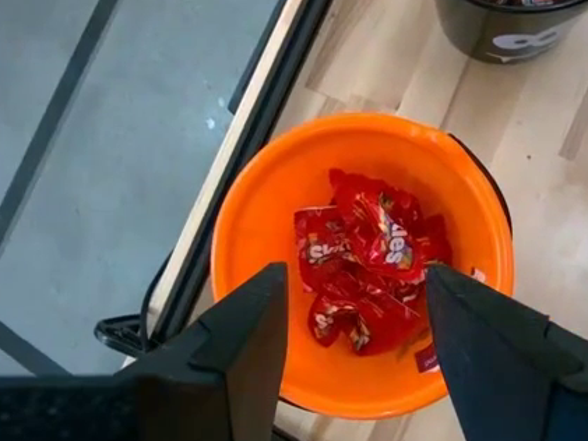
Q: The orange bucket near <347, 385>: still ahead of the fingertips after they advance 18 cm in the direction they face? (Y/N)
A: N.
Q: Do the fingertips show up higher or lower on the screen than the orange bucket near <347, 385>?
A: Higher.
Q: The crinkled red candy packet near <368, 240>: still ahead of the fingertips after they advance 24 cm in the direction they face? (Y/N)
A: N.
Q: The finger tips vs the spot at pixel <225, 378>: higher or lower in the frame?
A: Higher.
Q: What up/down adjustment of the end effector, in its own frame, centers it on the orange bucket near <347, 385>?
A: Down 13.3 cm.
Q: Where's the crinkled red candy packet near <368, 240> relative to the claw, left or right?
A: right
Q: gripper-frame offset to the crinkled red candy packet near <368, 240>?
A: Right 2.2 cm, down 7.0 cm, forward 17.9 cm.
